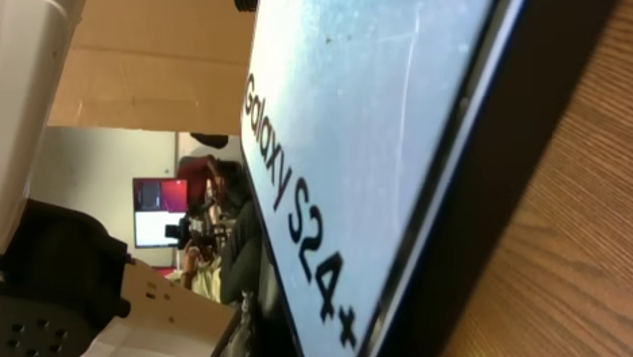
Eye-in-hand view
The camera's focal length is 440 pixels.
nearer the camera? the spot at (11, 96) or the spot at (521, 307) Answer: the spot at (11, 96)
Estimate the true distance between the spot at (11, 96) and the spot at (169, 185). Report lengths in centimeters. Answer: roughly 242.7 centimeters
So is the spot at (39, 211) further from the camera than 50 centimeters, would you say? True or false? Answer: false
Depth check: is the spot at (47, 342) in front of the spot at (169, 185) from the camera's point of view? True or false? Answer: true
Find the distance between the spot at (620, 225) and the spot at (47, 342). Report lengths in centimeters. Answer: roughly 37.4 centimeters
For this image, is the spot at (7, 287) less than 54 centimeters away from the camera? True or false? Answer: true
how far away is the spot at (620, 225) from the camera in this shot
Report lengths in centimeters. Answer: roughly 29.0 centimeters
